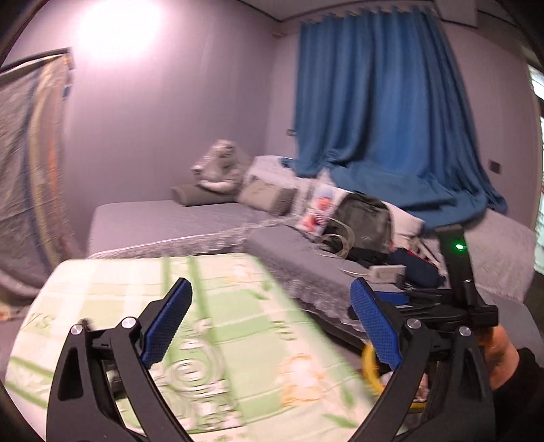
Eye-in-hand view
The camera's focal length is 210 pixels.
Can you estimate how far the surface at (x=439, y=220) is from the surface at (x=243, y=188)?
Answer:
Approx. 1.72 m
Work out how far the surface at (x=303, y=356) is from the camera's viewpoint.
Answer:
Approx. 0.33 m
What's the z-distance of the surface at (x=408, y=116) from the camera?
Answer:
Approx. 1.25 m
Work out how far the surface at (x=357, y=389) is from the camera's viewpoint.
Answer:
Approx. 0.25 m
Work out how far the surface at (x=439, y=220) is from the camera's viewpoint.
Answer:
Approx. 1.00 m
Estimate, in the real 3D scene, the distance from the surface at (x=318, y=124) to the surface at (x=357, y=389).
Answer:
Approx. 1.98 m
